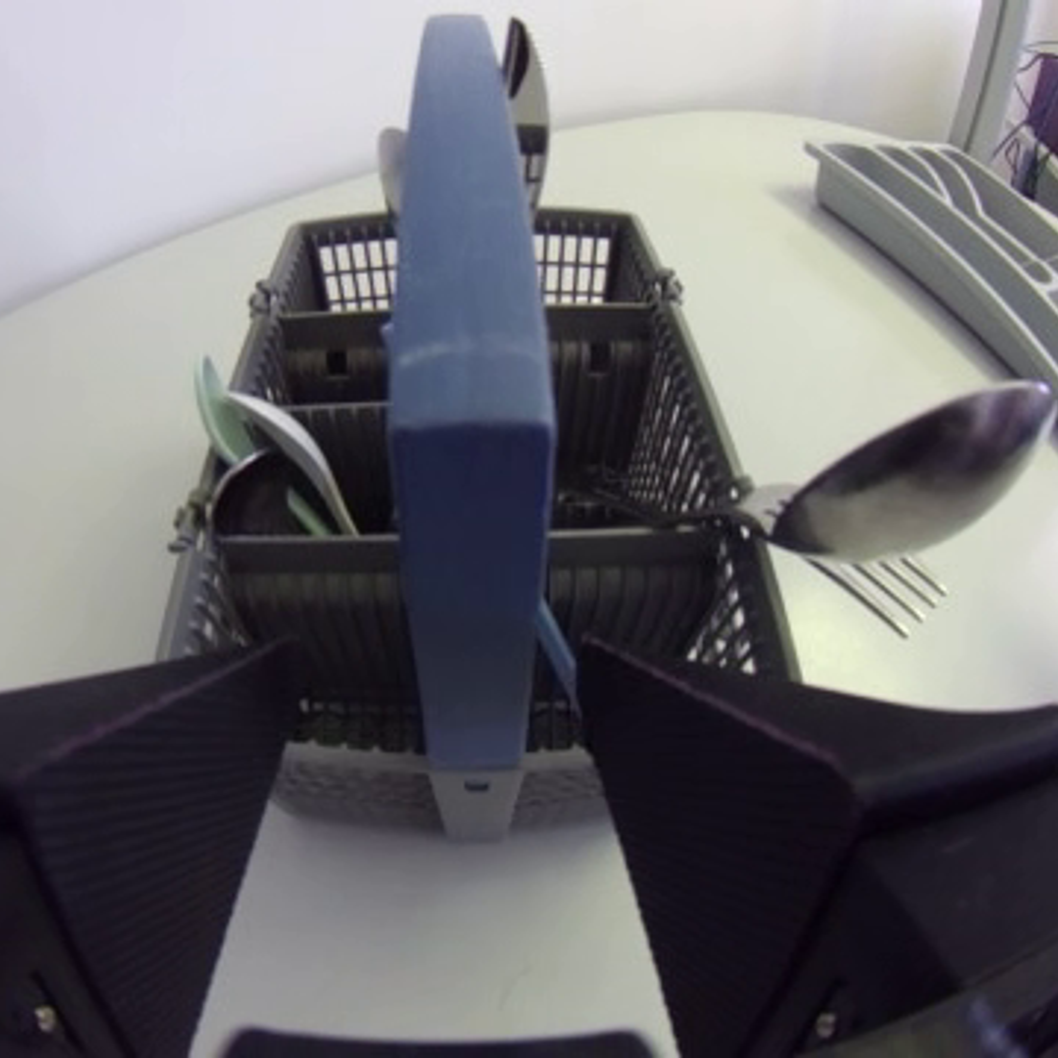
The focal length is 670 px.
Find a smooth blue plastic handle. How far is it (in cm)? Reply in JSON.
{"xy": [474, 407], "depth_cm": 6.2}
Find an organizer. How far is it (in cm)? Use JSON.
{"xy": [656, 589], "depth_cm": 18.0}
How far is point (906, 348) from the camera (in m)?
0.379
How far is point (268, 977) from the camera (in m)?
0.185
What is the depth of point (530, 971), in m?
0.184
